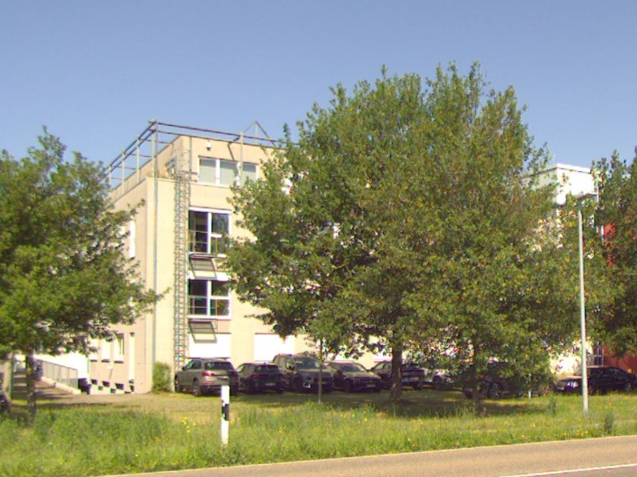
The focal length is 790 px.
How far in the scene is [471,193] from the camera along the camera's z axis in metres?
22.0

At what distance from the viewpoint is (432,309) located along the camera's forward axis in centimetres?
1995

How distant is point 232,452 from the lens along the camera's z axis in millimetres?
10952

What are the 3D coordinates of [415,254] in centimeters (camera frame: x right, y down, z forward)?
(298, 46, 2400)

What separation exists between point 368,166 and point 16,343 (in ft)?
36.2

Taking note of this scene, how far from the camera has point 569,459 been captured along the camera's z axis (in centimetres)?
983

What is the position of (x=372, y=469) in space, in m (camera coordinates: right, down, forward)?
(0.65, 2.69, 9.35)

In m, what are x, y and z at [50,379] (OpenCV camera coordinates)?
(-13.94, 7.19, 42.47)

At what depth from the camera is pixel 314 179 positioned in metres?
26.3

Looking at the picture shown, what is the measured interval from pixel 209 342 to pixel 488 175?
23.6 metres

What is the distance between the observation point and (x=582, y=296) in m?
21.1

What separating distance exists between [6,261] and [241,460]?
10947mm

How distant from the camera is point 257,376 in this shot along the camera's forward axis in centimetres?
3609

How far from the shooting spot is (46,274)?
60.9ft

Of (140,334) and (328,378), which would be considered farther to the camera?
(140,334)

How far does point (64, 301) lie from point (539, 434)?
990 cm

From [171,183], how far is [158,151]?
7041 millimetres

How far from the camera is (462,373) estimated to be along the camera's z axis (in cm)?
2327

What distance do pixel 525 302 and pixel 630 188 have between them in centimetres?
1714

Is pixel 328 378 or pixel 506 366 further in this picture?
pixel 328 378

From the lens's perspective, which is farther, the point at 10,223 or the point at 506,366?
the point at 506,366

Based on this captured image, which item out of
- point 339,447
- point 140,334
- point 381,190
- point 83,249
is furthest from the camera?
point 140,334

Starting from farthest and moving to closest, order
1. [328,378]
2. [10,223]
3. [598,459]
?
[328,378], [10,223], [598,459]
